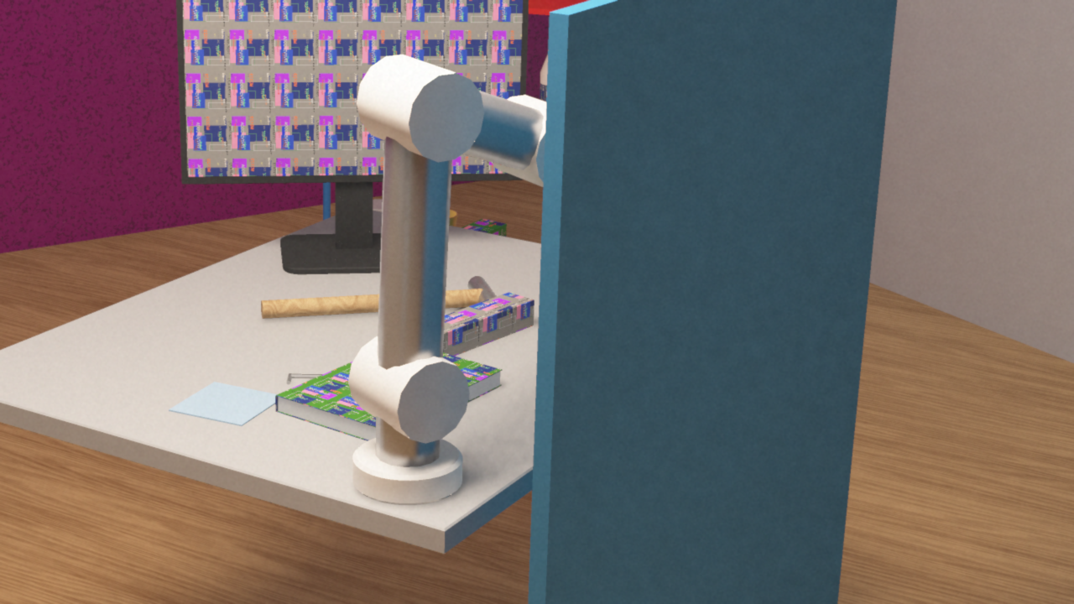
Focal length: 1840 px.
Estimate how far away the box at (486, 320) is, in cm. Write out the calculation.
Real size ≈ 5.6 cm
Edges: (479, 303), (494, 340)
Size in the image = √((494 - 479)² + (340 - 303)²) = 40 px
Depth = focal length × real size / size in the image = 1840 × 5.6 / 40 = 257.6 cm
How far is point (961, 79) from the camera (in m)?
4.62
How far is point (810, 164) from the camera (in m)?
2.32
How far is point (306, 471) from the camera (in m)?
2.05
